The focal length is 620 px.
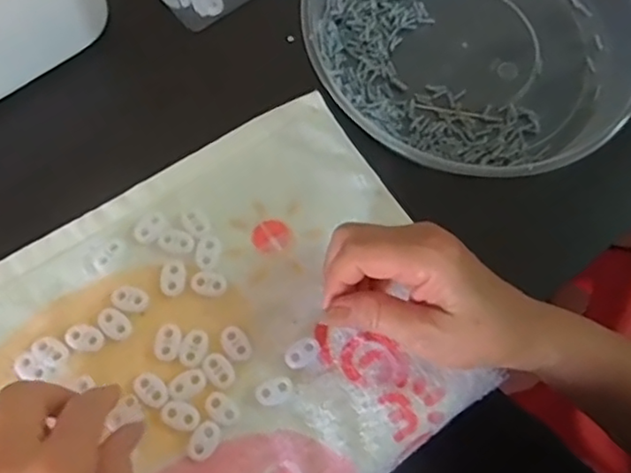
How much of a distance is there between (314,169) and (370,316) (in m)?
0.119

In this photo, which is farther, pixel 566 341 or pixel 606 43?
pixel 606 43

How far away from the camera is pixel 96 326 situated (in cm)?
37.0

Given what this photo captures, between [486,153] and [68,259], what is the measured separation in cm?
28.1

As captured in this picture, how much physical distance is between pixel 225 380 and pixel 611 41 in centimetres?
36.1

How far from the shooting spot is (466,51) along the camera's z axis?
17.96 inches

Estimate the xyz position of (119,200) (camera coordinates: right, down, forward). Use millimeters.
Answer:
(-127, -23, 404)

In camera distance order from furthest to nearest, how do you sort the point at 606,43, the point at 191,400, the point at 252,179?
the point at 606,43, the point at 252,179, the point at 191,400

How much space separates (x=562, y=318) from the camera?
0.365 metres

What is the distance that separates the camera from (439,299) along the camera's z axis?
328 millimetres

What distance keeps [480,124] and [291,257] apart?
0.163m

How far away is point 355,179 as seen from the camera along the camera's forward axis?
41.2 centimetres

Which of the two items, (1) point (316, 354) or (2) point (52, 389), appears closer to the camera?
(2) point (52, 389)

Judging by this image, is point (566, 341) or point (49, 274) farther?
point (49, 274)

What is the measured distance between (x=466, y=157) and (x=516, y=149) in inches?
1.39

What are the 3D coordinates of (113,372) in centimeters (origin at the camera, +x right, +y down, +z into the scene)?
(-11.8, 8.0, 36.5)

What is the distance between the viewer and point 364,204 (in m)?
0.407

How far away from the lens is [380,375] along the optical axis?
0.374 metres

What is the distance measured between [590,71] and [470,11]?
9.8 cm

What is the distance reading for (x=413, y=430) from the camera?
0.367 meters

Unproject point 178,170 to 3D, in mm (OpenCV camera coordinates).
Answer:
(-91, -44, 414)

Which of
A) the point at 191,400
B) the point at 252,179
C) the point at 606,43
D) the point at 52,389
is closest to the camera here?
the point at 52,389

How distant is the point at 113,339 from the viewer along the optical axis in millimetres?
369
